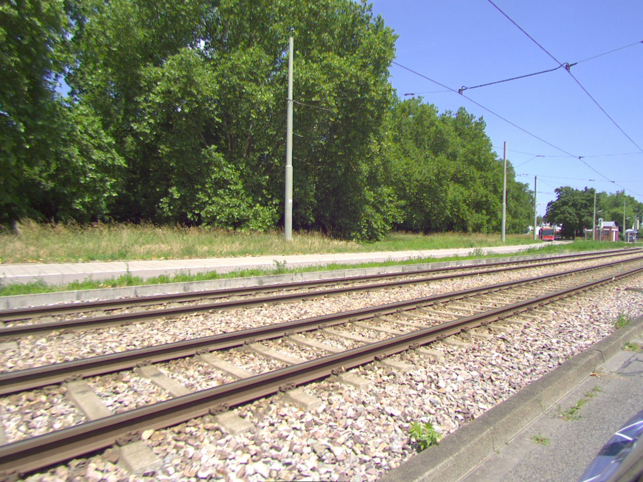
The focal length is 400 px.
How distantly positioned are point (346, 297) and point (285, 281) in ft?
8.83

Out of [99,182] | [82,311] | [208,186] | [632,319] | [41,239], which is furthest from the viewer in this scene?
[208,186]

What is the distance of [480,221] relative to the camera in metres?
63.2

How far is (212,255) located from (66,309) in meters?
8.18

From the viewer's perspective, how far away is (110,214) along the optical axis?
28528 mm

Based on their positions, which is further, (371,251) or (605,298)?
(371,251)

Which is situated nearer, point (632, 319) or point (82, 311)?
point (82, 311)

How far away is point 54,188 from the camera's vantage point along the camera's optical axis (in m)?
18.6

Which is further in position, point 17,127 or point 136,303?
point 17,127

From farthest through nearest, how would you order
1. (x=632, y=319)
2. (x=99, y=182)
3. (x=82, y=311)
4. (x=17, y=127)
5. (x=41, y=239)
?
1. (x=99, y=182)
2. (x=17, y=127)
3. (x=41, y=239)
4. (x=632, y=319)
5. (x=82, y=311)

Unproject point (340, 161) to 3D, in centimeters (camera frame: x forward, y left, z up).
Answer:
(2477, -115, 473)

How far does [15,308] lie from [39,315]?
2.53 ft

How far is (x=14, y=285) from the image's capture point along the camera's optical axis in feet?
21.8

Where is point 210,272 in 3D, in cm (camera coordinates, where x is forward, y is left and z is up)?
(907, 254, -69)

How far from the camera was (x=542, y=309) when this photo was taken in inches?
285

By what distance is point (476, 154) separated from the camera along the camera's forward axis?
60.5 metres

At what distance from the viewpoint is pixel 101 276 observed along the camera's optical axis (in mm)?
8720

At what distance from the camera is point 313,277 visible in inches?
431

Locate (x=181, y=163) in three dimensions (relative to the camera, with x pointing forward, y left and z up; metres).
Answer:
(22.28, 7.92, 4.25)

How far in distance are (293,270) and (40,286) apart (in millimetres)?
5642

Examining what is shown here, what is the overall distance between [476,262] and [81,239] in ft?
52.1

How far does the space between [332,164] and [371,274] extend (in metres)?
15.0

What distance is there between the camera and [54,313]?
599 centimetres
